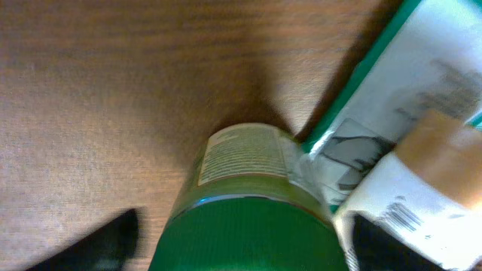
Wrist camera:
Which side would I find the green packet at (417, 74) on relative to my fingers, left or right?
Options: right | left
right

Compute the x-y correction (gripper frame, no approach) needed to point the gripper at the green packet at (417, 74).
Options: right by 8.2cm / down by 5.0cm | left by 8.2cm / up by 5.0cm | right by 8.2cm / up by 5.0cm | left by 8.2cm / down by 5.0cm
right by 8.2cm / up by 5.0cm

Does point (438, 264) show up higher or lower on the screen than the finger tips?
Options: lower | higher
lower

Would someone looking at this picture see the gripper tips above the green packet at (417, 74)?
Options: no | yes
no

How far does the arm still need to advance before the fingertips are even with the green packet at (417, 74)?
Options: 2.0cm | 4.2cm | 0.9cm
4.2cm

